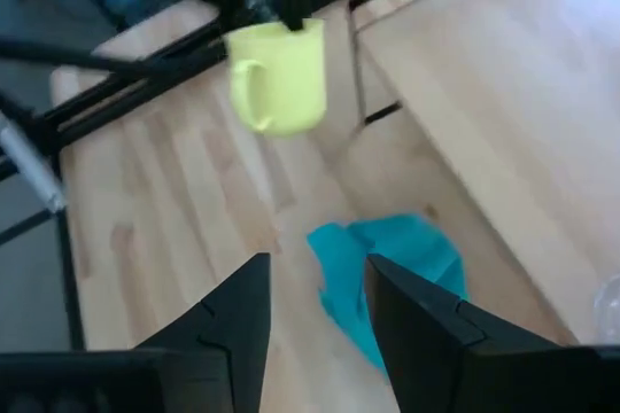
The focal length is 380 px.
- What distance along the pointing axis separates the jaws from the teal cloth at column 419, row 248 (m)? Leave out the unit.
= 0.233
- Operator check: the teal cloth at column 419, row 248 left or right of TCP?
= right
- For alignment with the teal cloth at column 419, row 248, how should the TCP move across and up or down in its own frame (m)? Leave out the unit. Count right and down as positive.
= 0.115, 0.113
